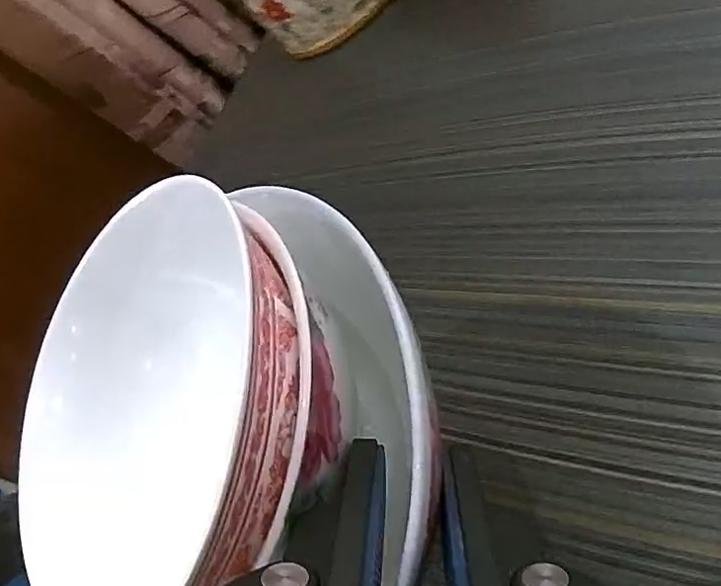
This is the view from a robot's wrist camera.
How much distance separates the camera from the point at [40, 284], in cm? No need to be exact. Roughly 91 centimetres
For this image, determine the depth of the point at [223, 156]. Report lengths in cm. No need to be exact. Roughly 49 centimetres
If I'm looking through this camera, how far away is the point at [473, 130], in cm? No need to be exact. Roughly 30 centimetres
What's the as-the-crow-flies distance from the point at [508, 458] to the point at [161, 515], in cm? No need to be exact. Roughly 12 centimetres
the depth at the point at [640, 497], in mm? Roughly 169 millimetres
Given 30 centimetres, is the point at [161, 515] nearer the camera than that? Yes
